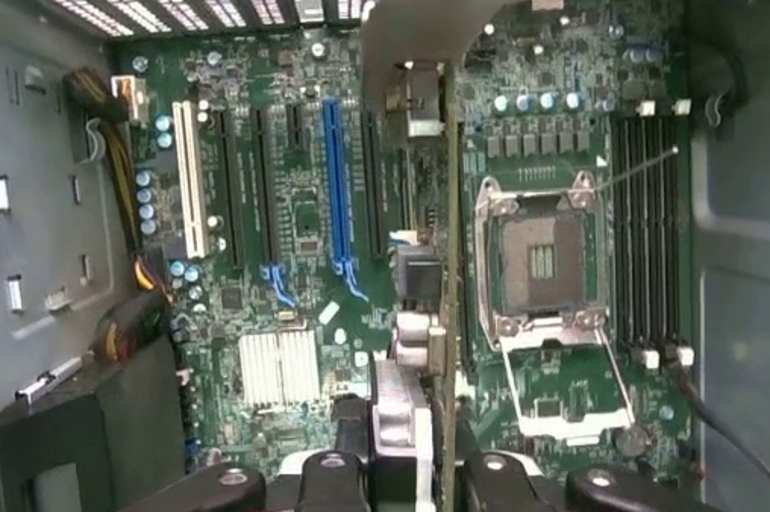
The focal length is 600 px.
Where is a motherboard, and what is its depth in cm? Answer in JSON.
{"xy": [294, 203], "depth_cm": 34.4}
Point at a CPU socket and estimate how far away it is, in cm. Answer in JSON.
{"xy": [540, 238], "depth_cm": 34.8}
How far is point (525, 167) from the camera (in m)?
0.34
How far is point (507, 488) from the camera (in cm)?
9.8
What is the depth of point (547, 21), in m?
0.34
